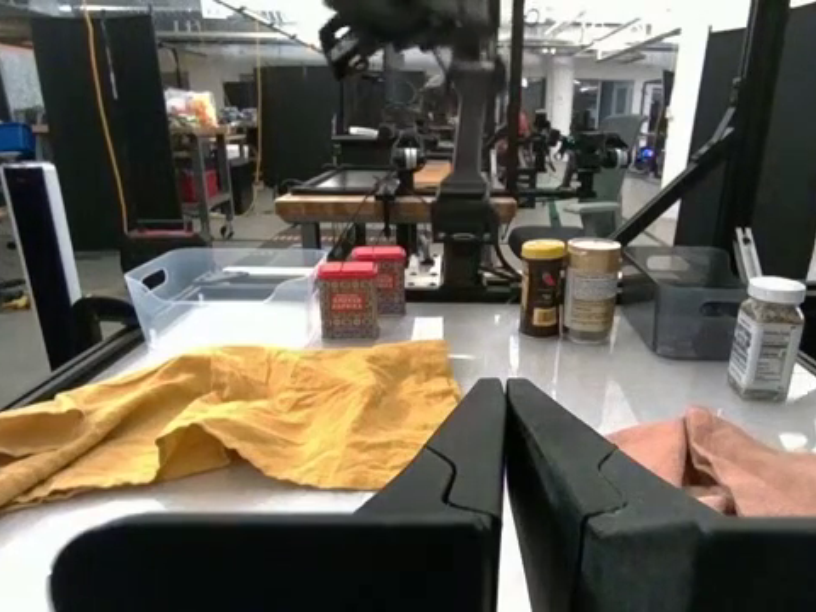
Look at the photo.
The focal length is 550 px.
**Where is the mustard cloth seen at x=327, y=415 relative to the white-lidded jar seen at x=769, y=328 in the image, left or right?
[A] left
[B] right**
A

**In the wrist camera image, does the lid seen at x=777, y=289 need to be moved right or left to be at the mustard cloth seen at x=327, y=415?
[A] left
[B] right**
A

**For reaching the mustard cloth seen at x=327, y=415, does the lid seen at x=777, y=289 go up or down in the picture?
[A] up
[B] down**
B

